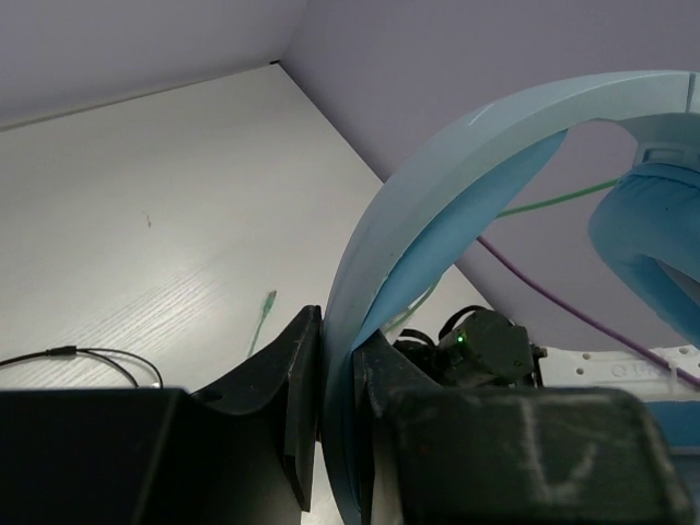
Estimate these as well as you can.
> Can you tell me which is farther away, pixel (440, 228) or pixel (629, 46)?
pixel (629, 46)
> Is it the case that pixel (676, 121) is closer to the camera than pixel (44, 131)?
Yes.
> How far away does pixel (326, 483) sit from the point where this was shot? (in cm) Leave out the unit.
54.6
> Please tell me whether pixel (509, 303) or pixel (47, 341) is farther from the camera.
pixel (509, 303)
